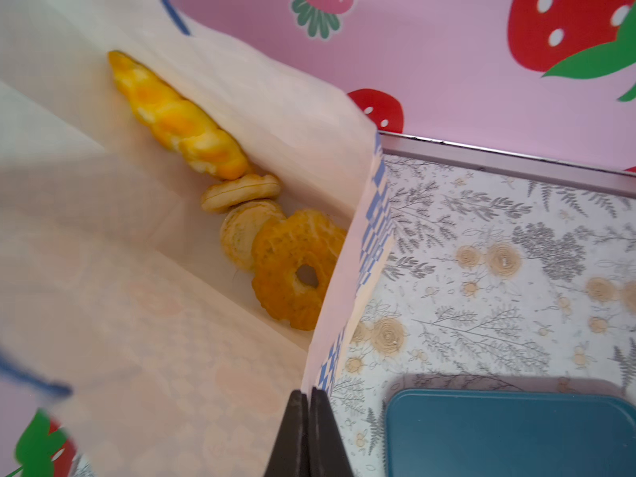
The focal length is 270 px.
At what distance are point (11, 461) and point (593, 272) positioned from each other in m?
0.736

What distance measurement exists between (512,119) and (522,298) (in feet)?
0.648

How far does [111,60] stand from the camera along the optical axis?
189mm

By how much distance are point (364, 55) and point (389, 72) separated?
0.113ft

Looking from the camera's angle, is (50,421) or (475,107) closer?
(475,107)

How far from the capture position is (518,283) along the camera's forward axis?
32.4 centimetres

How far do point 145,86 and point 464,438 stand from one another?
436 mm

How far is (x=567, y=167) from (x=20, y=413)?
2.444 feet

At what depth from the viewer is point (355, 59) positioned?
316 mm

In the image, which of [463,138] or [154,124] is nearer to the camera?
[154,124]

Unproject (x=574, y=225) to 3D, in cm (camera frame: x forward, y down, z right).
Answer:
(33.0, -1.4, 30.8)

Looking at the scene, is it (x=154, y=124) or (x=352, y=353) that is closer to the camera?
(x=154, y=124)

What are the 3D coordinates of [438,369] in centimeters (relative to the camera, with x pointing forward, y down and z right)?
(31.5, 14.7, 14.2)

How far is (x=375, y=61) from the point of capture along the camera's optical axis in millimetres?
310

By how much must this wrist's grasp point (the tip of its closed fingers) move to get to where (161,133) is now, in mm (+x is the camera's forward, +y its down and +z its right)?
(128, -135, -128)

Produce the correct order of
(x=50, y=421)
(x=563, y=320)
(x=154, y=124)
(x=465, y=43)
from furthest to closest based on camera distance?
(x=50, y=421) > (x=563, y=320) > (x=465, y=43) > (x=154, y=124)

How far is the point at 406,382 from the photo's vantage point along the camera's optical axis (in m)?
0.317

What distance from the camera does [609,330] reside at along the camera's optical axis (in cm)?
30.0

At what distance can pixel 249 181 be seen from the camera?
0.908 feet

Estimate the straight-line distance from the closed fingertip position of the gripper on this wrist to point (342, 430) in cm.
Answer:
27.7

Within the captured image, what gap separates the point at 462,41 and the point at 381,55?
0.080 m

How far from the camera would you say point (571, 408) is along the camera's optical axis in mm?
285

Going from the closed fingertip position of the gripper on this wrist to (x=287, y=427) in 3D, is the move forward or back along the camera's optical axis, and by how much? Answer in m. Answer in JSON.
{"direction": "back", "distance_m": 0.022}

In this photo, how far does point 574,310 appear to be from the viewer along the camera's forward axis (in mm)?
309

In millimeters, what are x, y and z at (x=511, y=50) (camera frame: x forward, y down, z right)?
(257, -162, 178)

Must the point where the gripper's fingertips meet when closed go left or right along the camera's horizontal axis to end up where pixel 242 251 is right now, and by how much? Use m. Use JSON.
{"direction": "left", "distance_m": 0.081}

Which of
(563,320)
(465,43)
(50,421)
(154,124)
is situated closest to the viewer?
(154,124)
